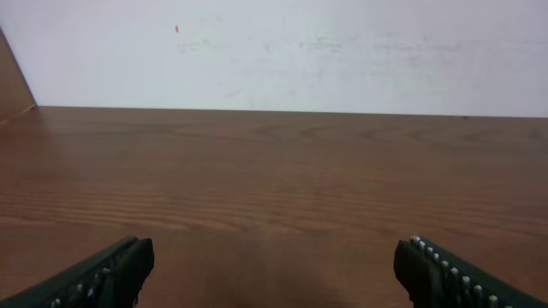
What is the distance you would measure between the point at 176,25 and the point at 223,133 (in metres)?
0.226

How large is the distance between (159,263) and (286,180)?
7.67 inches

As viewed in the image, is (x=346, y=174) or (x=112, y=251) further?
(x=346, y=174)

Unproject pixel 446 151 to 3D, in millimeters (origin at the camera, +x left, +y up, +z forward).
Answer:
(-297, 6, 481)

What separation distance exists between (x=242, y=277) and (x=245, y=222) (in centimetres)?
7.4

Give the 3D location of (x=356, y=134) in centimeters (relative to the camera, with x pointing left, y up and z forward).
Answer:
(-15.3, 3.7, 52.6)

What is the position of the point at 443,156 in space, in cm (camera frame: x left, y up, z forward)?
(-28.3, -0.4, 46.5)

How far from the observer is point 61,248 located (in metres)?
0.296

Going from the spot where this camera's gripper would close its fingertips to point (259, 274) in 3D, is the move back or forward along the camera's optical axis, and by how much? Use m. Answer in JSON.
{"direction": "forward", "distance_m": 0.178}

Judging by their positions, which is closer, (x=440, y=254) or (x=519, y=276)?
(x=440, y=254)

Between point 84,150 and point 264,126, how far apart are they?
0.318 m

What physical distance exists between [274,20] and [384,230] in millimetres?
415

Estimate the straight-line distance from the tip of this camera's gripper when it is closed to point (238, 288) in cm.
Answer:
19.3

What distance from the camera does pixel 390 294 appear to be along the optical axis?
257 millimetres

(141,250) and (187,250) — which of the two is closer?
(141,250)

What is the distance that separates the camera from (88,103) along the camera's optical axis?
61.7 centimetres

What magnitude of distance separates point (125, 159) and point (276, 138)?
0.839 ft

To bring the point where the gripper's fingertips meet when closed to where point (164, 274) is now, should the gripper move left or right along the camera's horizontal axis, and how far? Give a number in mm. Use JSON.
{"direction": "left", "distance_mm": 108}

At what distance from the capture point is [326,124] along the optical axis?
56.5 centimetres

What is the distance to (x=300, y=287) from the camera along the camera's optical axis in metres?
0.262

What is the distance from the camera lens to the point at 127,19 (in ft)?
1.727

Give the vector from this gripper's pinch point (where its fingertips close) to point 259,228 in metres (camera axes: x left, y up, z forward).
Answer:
(0.018, -0.053, 0.229)

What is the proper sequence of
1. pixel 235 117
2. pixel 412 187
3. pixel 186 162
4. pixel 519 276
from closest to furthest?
pixel 519 276 < pixel 412 187 < pixel 186 162 < pixel 235 117

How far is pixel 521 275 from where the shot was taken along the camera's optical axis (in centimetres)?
27.5

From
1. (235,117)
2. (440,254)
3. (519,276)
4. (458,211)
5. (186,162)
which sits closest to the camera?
(440,254)

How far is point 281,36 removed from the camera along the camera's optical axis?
21.07 inches

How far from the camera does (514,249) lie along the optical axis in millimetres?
303
